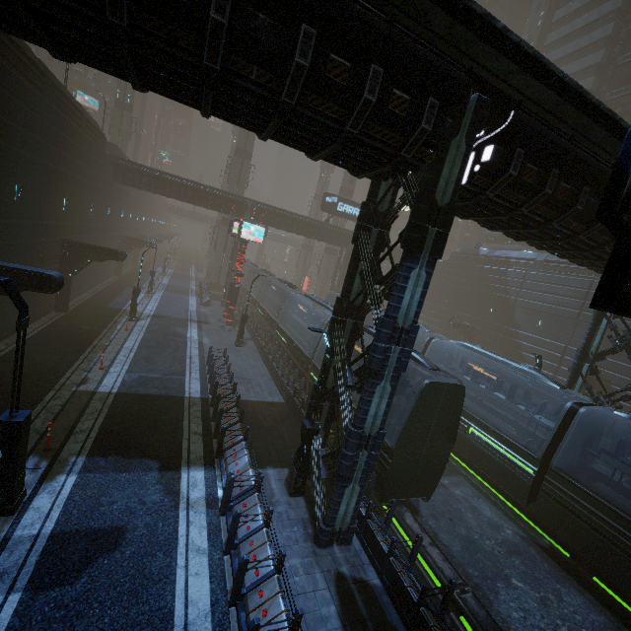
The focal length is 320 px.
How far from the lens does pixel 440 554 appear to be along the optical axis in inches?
397

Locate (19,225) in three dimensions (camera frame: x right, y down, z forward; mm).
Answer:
(-14211, -4327, 15133)

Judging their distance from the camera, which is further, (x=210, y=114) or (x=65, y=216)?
(x=65, y=216)

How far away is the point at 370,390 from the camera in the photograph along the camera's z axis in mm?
8016

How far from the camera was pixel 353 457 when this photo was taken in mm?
8289

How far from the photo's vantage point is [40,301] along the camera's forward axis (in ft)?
64.1

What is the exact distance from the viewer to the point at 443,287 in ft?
139

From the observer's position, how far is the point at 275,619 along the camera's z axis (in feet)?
20.5

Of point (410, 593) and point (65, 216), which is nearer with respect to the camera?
point (410, 593)

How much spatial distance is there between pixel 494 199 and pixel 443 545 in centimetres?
1179

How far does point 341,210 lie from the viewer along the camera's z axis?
1374 inches

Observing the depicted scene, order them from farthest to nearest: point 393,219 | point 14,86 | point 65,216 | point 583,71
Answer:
point 583,71
point 65,216
point 14,86
point 393,219

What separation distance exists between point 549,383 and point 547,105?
37.7 ft

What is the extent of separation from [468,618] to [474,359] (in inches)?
1244

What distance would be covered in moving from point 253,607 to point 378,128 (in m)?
10.1

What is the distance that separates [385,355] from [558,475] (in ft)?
33.1

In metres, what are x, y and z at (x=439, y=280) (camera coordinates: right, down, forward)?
(16.96, -4.80, 43.25)

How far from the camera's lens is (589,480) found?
43.4 ft

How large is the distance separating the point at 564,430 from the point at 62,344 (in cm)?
2415

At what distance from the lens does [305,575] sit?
313 inches

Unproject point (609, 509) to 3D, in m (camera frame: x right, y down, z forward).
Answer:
(9.88, 6.51, 10.59)

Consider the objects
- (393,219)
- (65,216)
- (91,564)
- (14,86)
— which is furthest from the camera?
(65,216)

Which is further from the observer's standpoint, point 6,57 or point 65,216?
point 65,216
